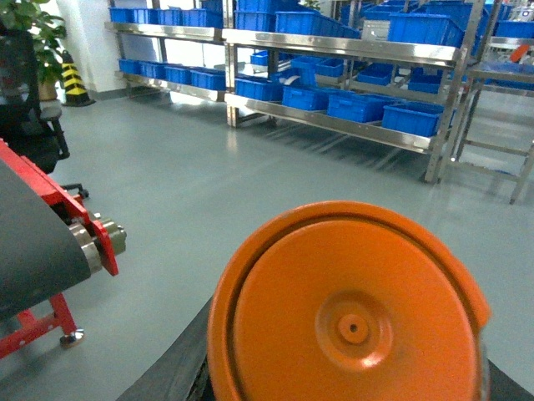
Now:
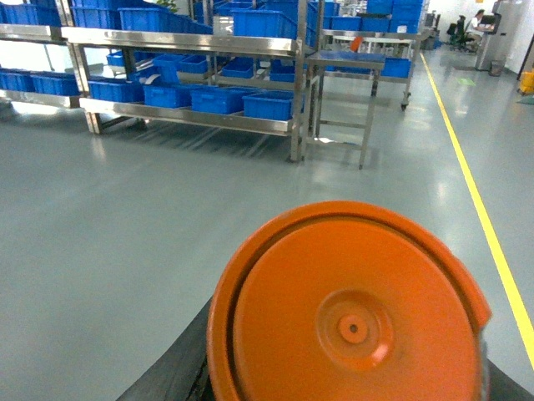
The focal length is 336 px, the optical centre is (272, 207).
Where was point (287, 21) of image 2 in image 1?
[453, 26]
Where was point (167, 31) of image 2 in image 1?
[317, 34]
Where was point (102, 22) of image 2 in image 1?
[258, 24]
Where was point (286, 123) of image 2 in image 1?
[428, 139]
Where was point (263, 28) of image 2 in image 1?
[423, 34]
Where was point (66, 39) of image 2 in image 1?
[224, 40]
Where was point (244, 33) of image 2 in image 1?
[399, 39]
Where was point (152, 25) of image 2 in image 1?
[304, 28]
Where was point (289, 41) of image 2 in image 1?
[453, 49]
